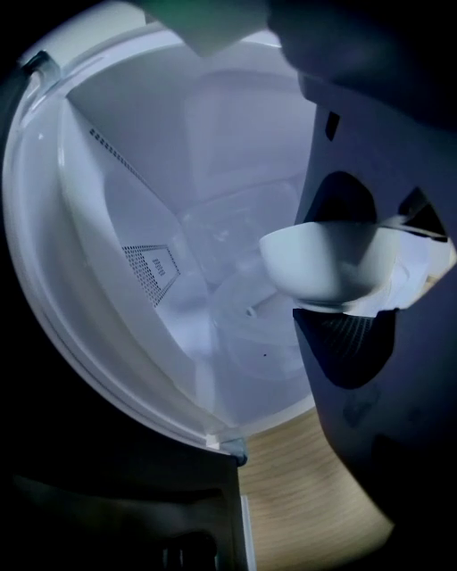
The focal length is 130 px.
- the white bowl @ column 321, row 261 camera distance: 2 inches
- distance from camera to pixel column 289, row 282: 3 inches
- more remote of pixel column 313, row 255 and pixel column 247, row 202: Pixel column 247, row 202
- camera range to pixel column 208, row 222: 10 inches
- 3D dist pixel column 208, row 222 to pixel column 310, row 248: 9 inches
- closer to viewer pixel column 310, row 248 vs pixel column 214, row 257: Pixel column 310, row 248
